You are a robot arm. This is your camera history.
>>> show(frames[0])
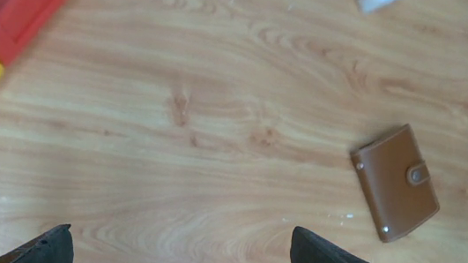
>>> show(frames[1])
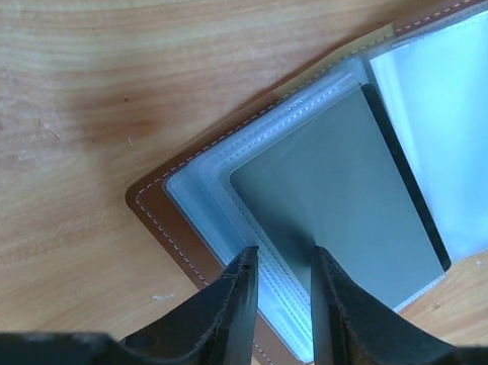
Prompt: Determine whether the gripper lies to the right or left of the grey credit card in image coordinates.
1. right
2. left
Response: 2.

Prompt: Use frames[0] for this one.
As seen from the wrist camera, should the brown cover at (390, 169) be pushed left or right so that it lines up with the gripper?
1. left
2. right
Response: 1.

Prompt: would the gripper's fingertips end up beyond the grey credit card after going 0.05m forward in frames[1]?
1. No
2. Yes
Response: 2.

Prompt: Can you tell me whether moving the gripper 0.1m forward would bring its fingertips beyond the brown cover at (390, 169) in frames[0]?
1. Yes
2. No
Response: 2.

